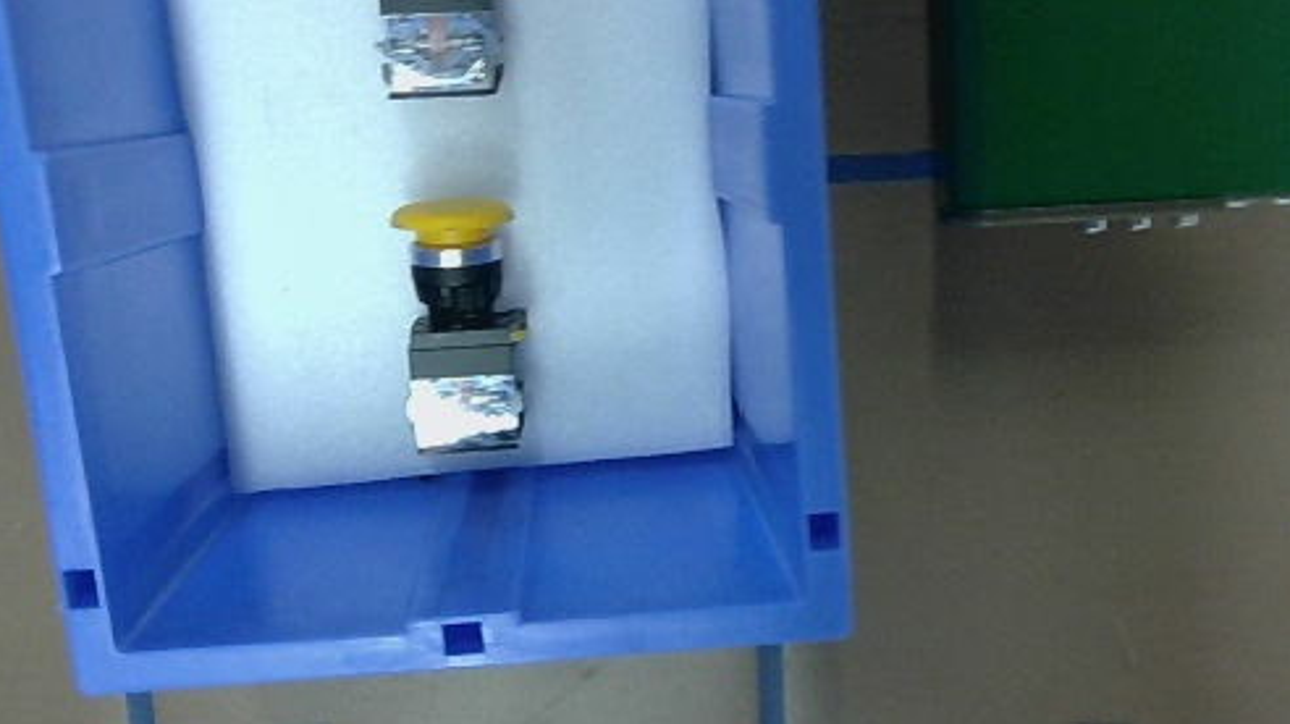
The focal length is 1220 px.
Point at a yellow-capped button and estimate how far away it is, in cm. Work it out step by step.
Pixel: (441, 221)
Endpoints: (397, 227), (512, 217)
Size in pixels = √((512 − 397)² + (227 − 217)²) = 115 px
True size ≈ 3.5 cm
Distance = focal length × true size / size in pixels = 1220 × 3.5 / 115 = 37.1 cm
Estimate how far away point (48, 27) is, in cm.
30.4
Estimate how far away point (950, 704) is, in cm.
47.4
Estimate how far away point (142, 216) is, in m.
0.35
